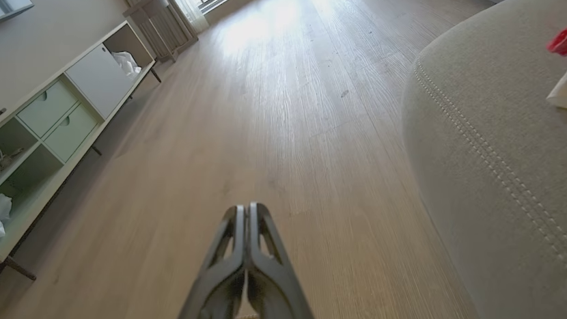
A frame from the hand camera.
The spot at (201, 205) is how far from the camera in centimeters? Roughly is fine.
102 centimeters

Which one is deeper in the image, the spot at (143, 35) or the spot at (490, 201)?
the spot at (143, 35)

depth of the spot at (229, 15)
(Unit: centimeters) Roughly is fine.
320 centimeters

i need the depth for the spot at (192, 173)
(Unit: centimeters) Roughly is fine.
120 centimeters

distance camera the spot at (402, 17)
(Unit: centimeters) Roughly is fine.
133 centimeters

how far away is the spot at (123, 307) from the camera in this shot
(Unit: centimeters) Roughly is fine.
84 centimeters

